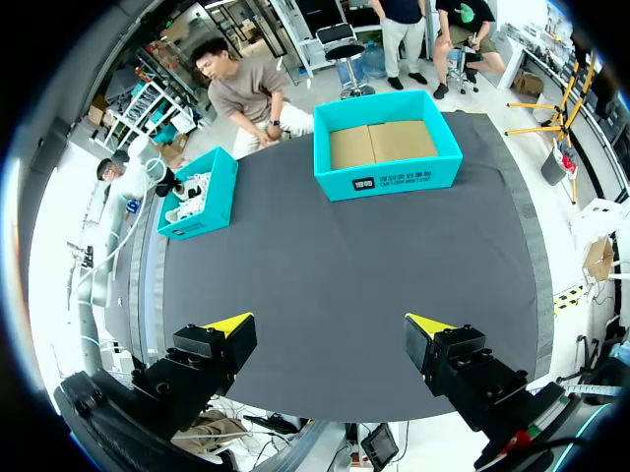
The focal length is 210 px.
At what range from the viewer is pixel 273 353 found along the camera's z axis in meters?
0.53

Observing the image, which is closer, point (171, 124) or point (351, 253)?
point (351, 253)

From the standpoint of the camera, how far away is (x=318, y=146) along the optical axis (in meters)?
0.53

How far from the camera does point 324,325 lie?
1.700 ft

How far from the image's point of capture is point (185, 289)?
0.70m

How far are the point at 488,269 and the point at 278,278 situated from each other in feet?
1.97

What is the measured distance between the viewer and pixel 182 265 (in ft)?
2.44

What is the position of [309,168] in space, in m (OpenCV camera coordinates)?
(-0.072, -0.250, 0.670)

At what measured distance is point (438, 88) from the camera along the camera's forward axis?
57.33 inches

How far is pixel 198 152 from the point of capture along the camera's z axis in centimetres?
238.7

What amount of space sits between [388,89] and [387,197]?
1.96 m

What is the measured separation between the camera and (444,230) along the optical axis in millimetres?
495

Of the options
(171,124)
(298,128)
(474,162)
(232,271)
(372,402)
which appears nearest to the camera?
(372,402)

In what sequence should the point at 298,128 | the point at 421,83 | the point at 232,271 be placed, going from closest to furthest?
the point at 232,271, the point at 298,128, the point at 421,83

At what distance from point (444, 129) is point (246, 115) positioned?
1.23m

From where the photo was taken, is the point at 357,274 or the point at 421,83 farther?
the point at 421,83

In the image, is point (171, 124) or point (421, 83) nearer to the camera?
point (421, 83)

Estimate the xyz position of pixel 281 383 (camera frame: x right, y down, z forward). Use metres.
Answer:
(-0.149, 0.425, 0.500)

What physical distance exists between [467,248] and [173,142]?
13.664 ft

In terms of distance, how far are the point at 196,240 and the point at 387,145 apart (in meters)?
0.83

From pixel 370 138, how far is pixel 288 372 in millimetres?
786

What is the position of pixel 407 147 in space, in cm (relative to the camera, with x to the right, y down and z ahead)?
(24.6, -30.4, 58.6)

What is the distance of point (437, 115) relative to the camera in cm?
45.9
